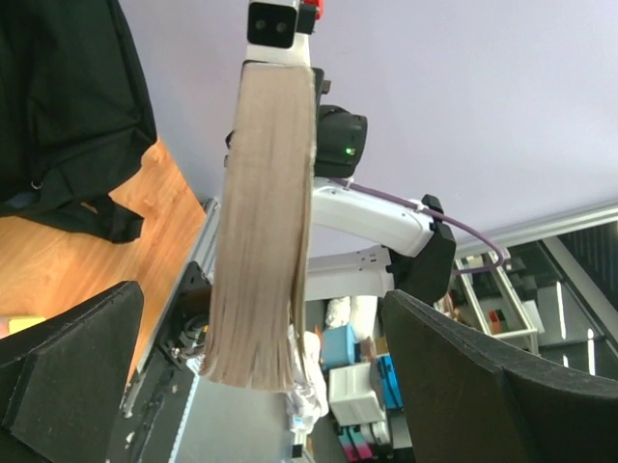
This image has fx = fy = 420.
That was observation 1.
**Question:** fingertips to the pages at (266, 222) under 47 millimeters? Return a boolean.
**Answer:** true

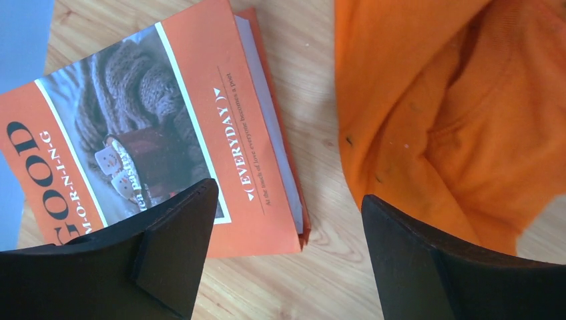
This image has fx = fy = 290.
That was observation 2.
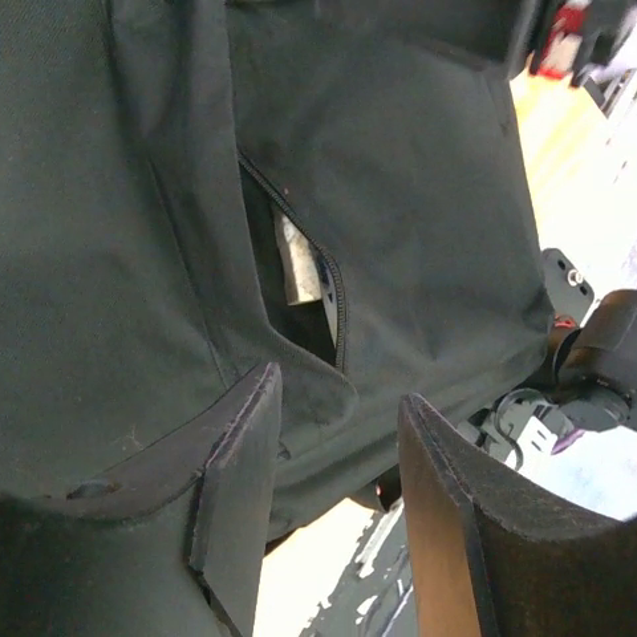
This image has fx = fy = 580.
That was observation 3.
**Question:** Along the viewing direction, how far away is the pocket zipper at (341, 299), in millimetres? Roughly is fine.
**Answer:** approx. 261 millimeters

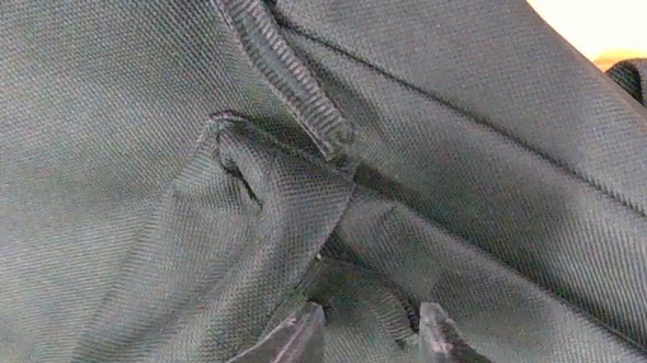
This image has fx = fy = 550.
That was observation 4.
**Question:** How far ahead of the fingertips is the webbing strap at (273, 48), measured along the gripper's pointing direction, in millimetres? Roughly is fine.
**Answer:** approx. 23 millimeters

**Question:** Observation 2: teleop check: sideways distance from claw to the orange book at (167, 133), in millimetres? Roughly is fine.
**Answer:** 89 millimeters to the left

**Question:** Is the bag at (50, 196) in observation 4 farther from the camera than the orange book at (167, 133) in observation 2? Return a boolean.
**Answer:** false

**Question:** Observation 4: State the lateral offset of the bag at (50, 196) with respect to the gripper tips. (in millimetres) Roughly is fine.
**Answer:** 92 millimeters to the left

